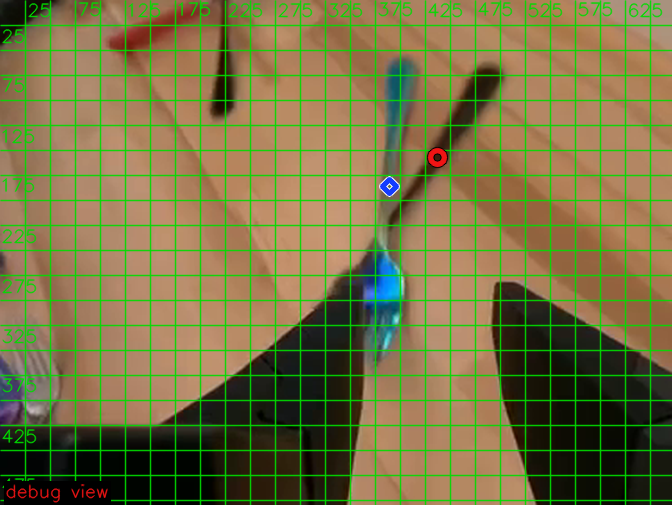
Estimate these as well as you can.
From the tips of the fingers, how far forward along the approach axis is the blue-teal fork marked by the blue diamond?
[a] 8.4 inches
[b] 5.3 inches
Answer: a
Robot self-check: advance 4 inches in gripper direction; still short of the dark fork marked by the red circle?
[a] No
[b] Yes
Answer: b
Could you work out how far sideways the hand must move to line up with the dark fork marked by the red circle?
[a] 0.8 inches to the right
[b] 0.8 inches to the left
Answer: a
